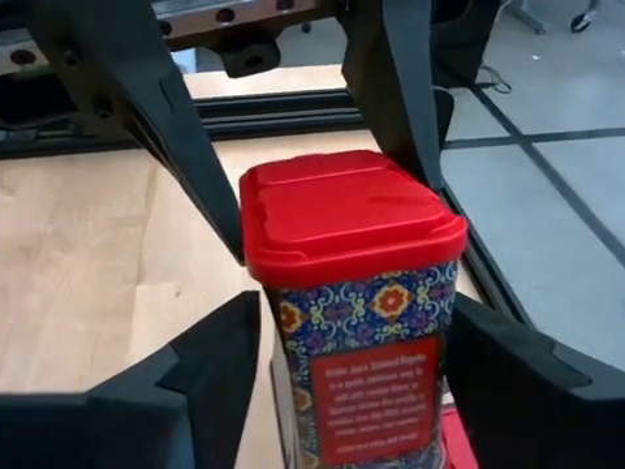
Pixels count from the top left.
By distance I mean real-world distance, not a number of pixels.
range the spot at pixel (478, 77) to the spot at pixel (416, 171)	2.741 m
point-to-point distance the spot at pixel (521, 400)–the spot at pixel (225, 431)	0.052 m
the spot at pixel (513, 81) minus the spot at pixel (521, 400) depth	2.430 m
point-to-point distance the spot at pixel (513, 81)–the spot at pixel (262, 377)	2.701 m
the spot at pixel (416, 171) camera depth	0.123 m
